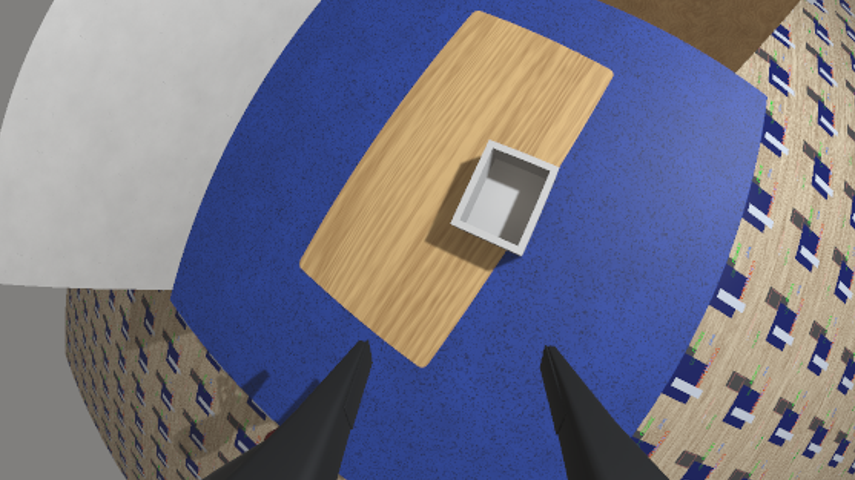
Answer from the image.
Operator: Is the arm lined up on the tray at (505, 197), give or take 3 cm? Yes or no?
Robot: no
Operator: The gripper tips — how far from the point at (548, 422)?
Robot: 29.2 cm
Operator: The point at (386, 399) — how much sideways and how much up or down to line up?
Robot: 9.1 cm left, 24.1 cm down
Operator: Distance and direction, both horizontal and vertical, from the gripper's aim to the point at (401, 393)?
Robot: 7.1 cm left, 23.0 cm down
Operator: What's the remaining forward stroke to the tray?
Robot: 26.0 cm
